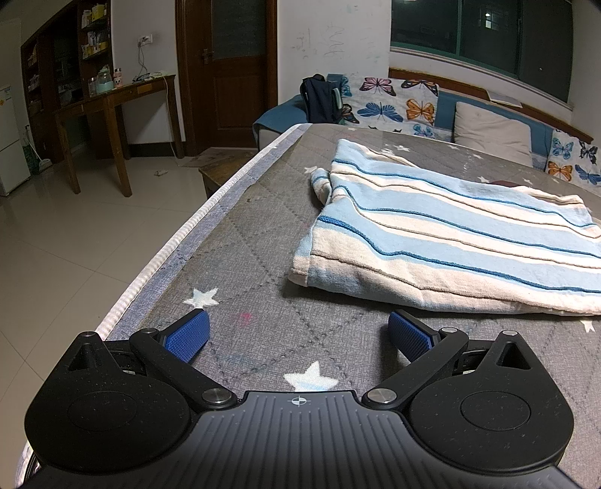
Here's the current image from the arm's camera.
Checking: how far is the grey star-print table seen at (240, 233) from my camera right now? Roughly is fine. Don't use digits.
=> nine inches
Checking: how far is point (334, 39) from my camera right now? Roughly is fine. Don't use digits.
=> sixty-two inches
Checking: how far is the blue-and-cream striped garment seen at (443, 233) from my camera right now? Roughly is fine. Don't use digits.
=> eight inches
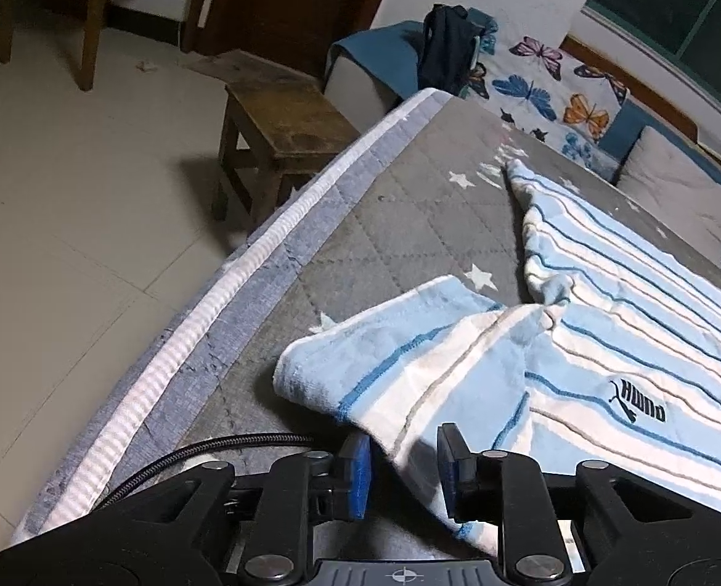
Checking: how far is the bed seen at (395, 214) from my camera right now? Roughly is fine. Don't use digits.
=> twelve inches
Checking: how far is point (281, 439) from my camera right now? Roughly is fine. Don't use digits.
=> seven inches
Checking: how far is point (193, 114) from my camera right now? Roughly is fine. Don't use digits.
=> sixty-six inches
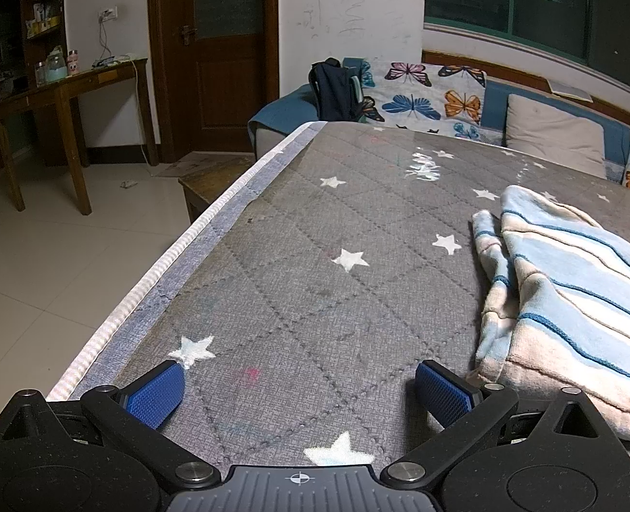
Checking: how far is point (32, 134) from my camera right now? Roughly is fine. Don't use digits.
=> one hundred five inches
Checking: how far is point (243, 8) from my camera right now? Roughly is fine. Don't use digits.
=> seventy-five inches
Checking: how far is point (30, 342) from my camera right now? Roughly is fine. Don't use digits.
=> thirty-nine inches
